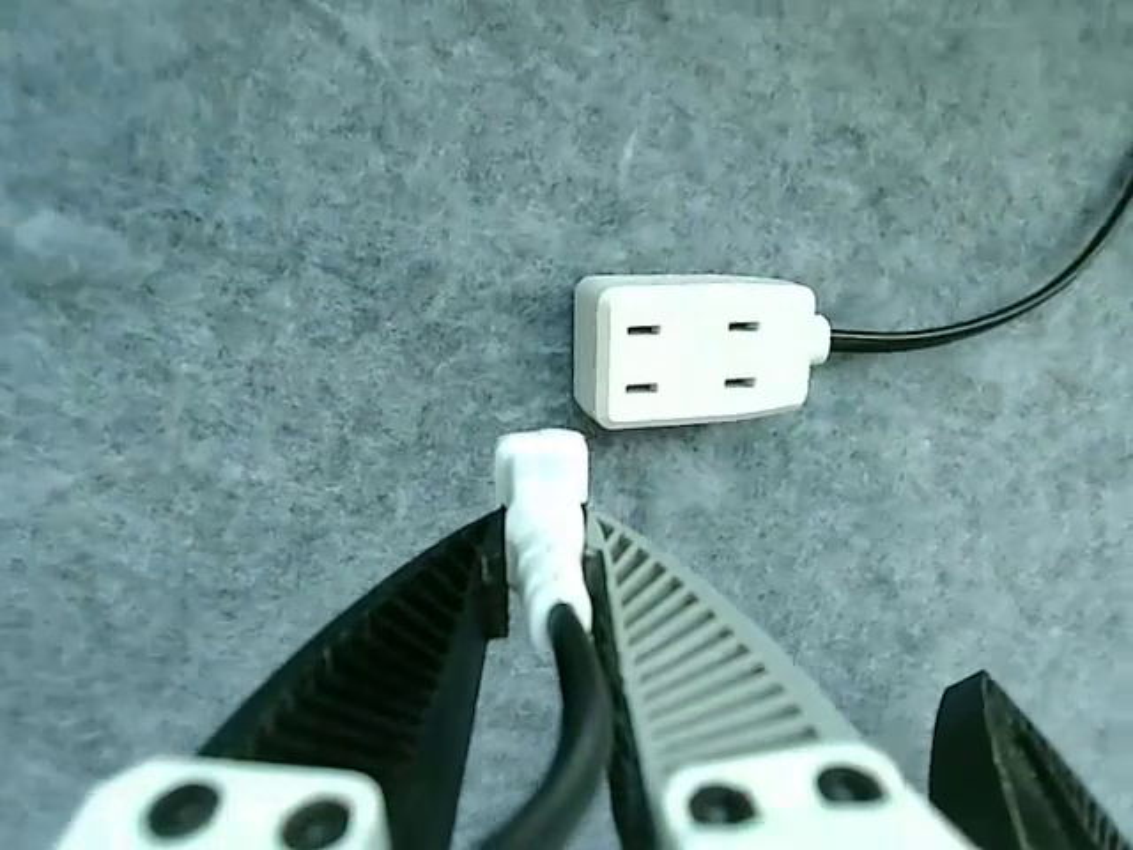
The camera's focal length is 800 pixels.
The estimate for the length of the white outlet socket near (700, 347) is 0.060 m.
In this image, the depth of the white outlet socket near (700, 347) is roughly 0.173 m.
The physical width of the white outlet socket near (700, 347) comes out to 0.032 m.
